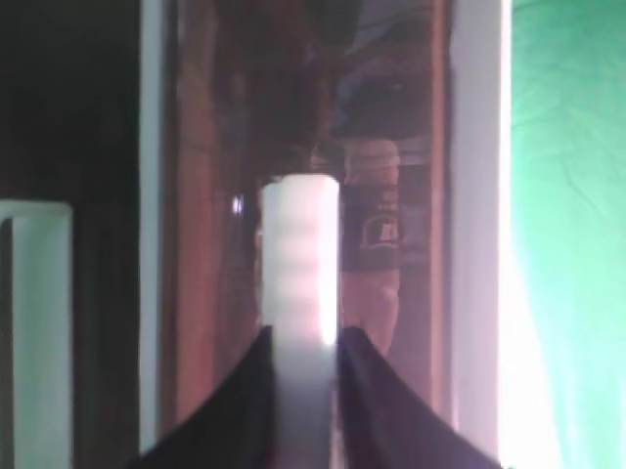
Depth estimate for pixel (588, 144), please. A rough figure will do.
around 28 centimetres
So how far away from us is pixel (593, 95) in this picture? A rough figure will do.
around 28 centimetres
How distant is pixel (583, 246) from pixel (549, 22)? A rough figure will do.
around 13 centimetres
